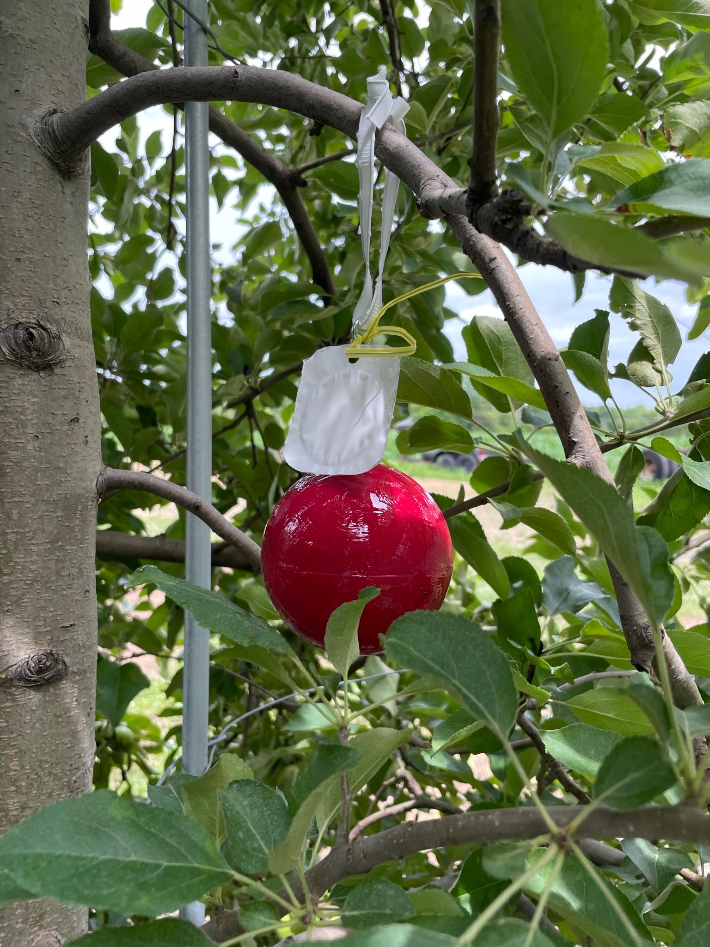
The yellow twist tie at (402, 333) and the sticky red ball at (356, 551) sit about 112 millimeters from each other.
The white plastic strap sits 515 millimeters from the camera.
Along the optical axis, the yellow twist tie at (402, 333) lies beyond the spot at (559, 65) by 152 millimeters.
